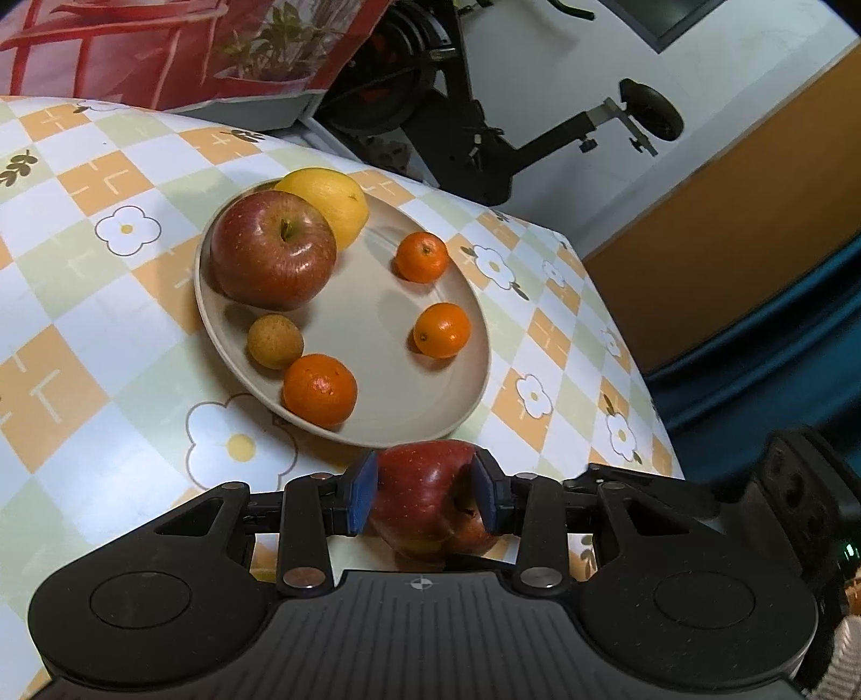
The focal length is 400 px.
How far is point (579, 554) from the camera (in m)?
0.259
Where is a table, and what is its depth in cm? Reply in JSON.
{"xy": [81, 302], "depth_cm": 14.9}
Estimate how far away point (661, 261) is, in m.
0.726
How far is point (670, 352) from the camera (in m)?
0.813
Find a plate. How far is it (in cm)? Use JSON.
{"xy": [474, 393], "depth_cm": 24.7}
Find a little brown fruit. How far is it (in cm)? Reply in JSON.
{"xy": [275, 341], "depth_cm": 18.3}
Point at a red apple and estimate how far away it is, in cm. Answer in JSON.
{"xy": [417, 485], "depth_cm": 14.6}
